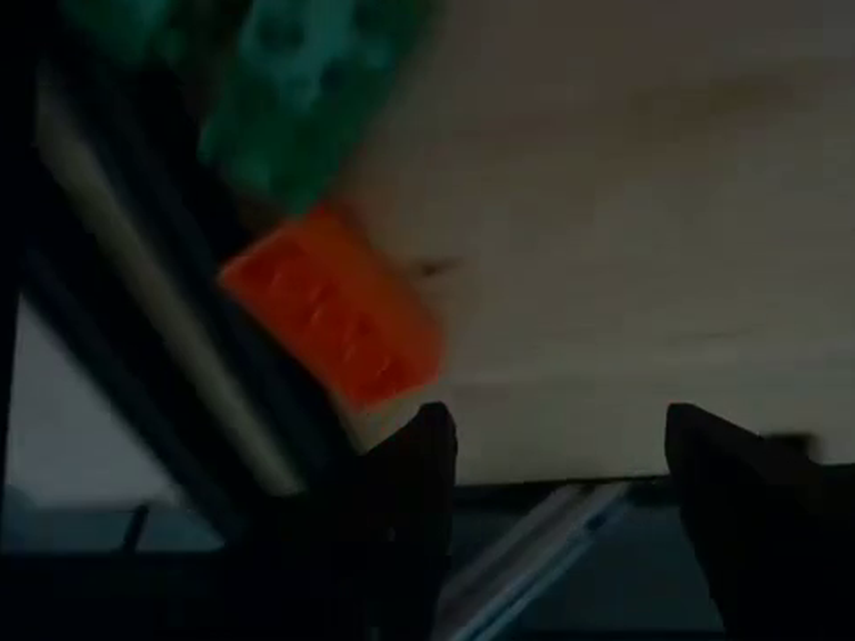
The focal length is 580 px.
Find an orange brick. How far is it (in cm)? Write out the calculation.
Pixel: (333, 321)
Edge pixels: (270, 232), (410, 391)
Span in pixels = sqrt((410 - 270)^2 + (391 - 232)^2) = 212 px
Real span ≈ 6.4 cm
Depth = focal length * real span / span in pixels = 580 * 6.4 / 212 = 17.5 cm
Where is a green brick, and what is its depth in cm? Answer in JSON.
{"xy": [298, 89], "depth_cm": 13.8}
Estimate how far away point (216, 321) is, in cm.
18.7
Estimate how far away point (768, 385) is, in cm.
20.6
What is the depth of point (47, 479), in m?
0.266
